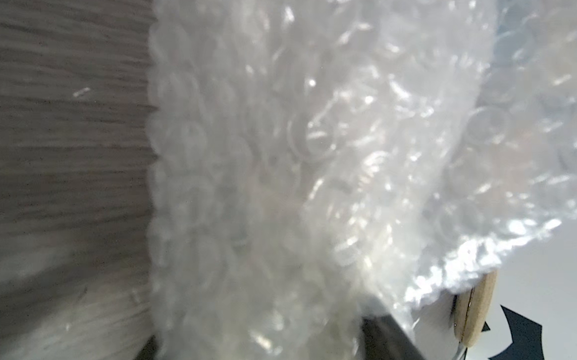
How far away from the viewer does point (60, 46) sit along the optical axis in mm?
71

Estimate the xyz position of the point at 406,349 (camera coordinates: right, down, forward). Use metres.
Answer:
(0.027, 0.036, 0.084)

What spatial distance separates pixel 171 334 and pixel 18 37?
7.3 centimetres

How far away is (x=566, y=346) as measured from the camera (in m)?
0.567

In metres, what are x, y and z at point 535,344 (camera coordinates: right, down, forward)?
(0.384, 0.236, 0.588)

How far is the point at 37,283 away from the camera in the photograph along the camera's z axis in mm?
85

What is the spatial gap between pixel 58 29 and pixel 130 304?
3.14 inches

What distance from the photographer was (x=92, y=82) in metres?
0.078

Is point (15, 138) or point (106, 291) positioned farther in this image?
point (106, 291)

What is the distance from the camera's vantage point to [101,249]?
0.096m

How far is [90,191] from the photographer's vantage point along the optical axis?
3.45 inches

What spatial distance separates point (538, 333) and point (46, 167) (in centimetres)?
71.3

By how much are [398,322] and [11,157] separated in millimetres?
103

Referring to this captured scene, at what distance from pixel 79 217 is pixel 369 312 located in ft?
0.260

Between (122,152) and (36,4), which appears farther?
(122,152)

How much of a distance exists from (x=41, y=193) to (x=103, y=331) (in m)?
0.047

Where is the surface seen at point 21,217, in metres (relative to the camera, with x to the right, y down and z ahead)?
(-0.064, 0.008, 0.077)

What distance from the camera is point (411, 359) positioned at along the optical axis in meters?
0.081

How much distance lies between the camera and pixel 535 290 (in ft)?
1.925

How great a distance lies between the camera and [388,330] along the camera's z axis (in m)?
0.089
